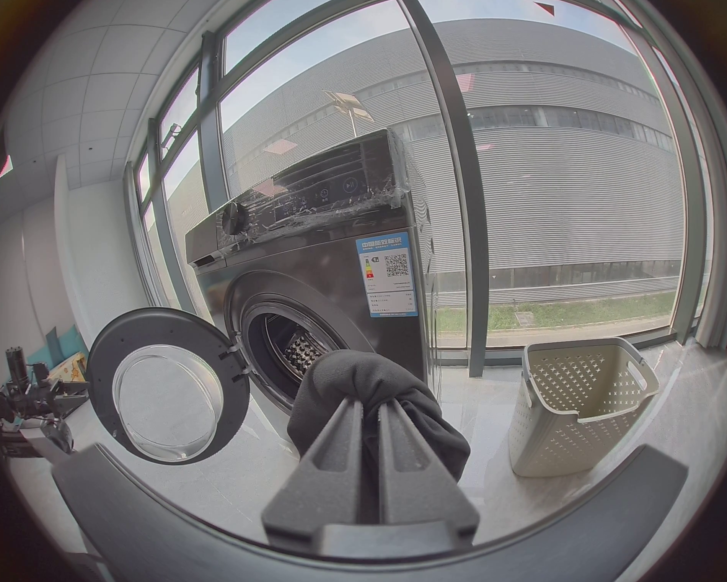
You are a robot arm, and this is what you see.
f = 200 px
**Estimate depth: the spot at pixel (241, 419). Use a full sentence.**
The photo places the spot at pixel (241, 419) at a depth of 18.5 inches.

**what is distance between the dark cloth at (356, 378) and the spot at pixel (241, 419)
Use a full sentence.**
The distance of the dark cloth at (356, 378) from the spot at pixel (241, 419) is about 24.8 inches.

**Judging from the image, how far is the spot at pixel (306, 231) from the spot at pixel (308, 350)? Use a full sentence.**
The real-world distance between the spot at pixel (306, 231) and the spot at pixel (308, 350) is approximately 19.0 inches.

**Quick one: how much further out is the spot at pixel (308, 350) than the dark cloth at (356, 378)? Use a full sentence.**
Compared with the dark cloth at (356, 378), the spot at pixel (308, 350) is farther from the lens by 22.0 inches.

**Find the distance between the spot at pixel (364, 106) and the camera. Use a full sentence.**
The distance between the lens and the spot at pixel (364, 106) is 27.1 inches.

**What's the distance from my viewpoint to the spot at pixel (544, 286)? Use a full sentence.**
As far as I can tell, the spot at pixel (544, 286) is 27.2 inches from the camera.

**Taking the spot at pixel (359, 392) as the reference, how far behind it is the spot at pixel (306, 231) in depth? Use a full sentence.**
Depth-wise, the spot at pixel (306, 231) exceeds the spot at pixel (359, 392) by 7.3 inches.

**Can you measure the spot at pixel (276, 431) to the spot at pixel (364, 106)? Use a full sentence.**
The segment joining the spot at pixel (276, 431) and the spot at pixel (364, 106) has a length of 56.7 inches.

